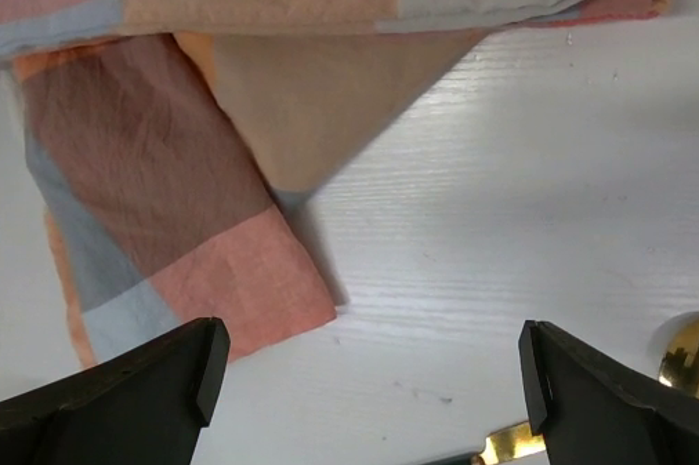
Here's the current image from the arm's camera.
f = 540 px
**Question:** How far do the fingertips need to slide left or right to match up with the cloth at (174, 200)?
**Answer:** 9.5 centimeters left, roughly.

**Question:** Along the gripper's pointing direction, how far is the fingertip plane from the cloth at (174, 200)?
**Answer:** 10.0 centimeters ahead.

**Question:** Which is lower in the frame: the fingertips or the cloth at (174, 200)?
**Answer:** In the frame, the fingertips appear lower than the cloth at (174, 200).

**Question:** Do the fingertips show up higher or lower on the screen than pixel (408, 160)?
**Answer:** The fingertips are lower in the photo.

